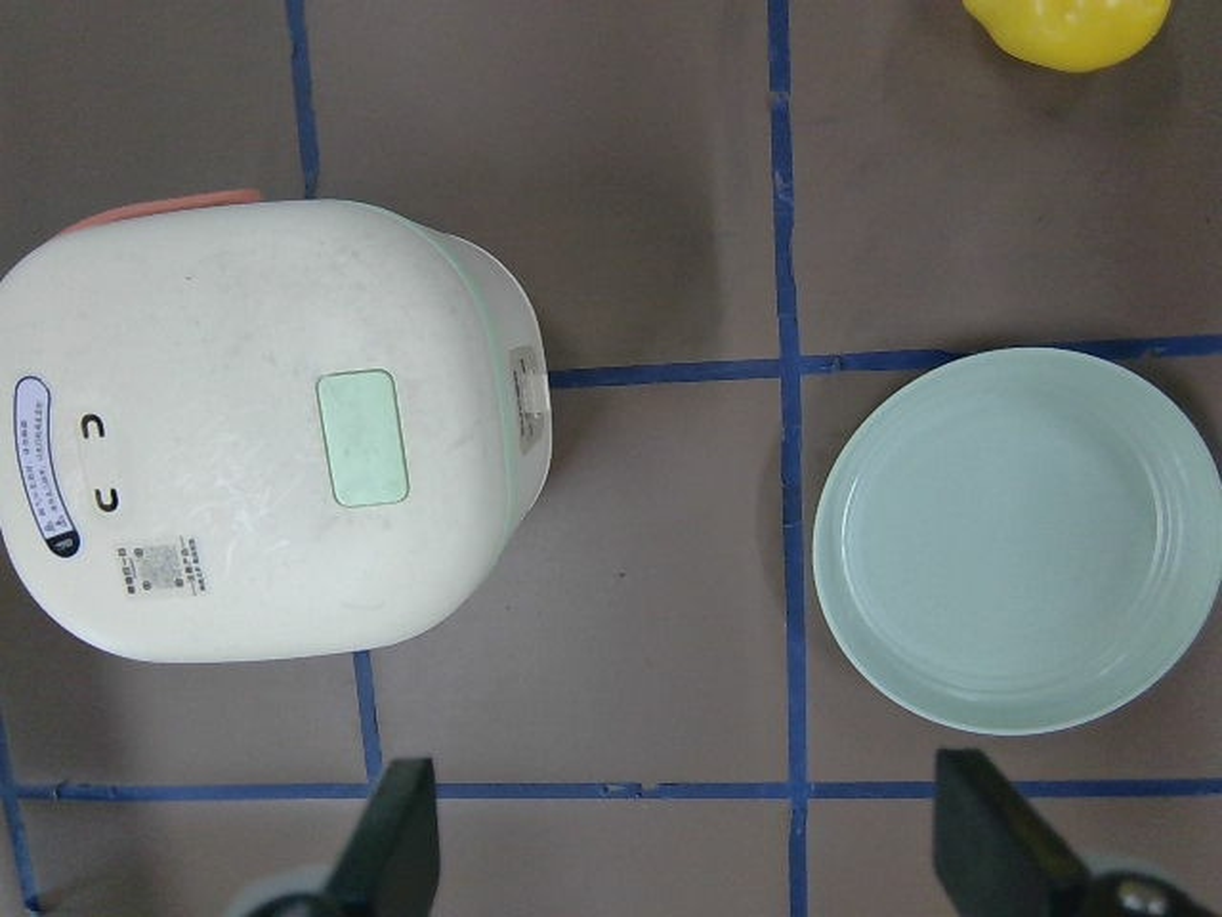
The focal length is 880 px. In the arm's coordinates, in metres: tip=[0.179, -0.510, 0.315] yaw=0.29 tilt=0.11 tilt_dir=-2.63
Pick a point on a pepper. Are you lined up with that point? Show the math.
Pepper: at (1075, 37)
Where the gripper would land: (700, 496)
Error right in the image: about 0.167 m
Error up in the image: about 0.212 m
Image right, in the arm's axes = (cos(yaw), sin(yaw)) = (cos(0.29), sin(0.29)) = (0.958, 0.286)
Image up, in the arm's axes = (-sin(yaw), cos(yaw)) = (-0.286, 0.958)
Move = error right * image right + error up * image up = 0.167 * (0.958, 0.286) + 0.212 * (-0.286, 0.958) = (0.099, 0.251) m
New position = tip + move = (0.179, -0.510) + (0.099, 0.251) = (0.278, -0.259) m
Distance to move = sqrt(0.099^2 + 0.251^2) = 0.270 m
Lined up (within 0.02 m)? 0.270 >= 0.02, so no
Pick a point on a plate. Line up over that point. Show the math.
Plate: at (1020, 514)
Where the gripper would land: (700, 496)
Error right in the image: about 0.164 m
Error up in the image: about -0.009 m
Image right, in the arm's axes = (cos(yaw), sin(yaw)) = (cos(0.29), sin(0.29)) = (0.958, 0.286)
Image up, in the arm's axes = (-sin(yaw), cos(yaw)) = (-0.286, 0.958)
Move = error right * image right + error up * image up = 0.164 * (0.958, 0.286) + (-0.009) * (-0.286, 0.958) = (0.160, 0.038) m
New position = tip + move = (0.179, -0.510) + (0.160, 0.038) = (0.339, -0.472) m
Distance to move = sqrt(0.160^2 + 0.038^2) = 0.164 m
Lined up before moving (within 0.02 m)? 0.164 >= 0.02, so no
